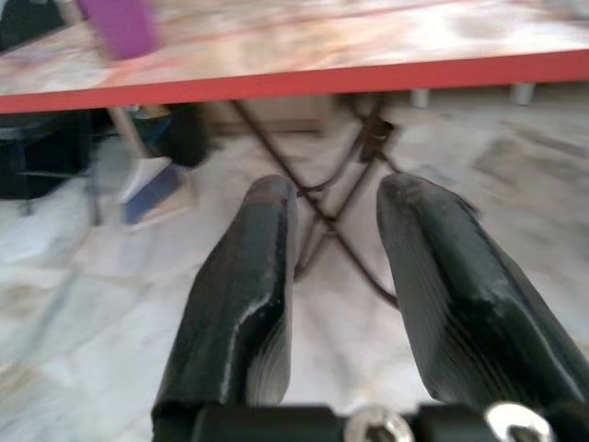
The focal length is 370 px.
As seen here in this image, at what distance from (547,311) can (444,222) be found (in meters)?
0.025

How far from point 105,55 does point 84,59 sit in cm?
3.4

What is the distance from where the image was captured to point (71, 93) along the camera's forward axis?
1.128 ft

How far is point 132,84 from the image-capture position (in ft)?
1.051

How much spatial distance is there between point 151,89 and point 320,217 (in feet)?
1.473

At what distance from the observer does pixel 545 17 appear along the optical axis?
0.271m

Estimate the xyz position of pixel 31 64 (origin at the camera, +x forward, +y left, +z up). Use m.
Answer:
(0.439, 0.312, 0.181)

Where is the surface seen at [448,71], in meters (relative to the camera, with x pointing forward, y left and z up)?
(0.242, -0.101, 0.096)

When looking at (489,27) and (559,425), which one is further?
(489,27)

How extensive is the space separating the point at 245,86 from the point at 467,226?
0.256 meters

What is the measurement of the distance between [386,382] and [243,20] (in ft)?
2.525

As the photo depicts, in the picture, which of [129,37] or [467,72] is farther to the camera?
[129,37]

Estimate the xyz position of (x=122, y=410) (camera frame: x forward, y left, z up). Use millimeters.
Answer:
(880, 409, -458)

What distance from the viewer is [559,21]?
0.848 ft

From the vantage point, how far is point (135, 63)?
366 mm

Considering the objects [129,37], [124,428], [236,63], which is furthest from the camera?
[124,428]

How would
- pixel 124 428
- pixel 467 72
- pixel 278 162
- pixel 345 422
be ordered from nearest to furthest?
pixel 345 422 < pixel 467 72 < pixel 278 162 < pixel 124 428

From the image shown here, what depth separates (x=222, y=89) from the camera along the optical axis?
0.297 meters

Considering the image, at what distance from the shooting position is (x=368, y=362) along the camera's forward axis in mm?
879

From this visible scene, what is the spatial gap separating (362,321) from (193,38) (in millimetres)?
783

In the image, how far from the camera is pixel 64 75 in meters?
0.380

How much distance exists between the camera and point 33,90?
1.185 ft

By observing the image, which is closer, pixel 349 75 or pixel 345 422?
pixel 345 422
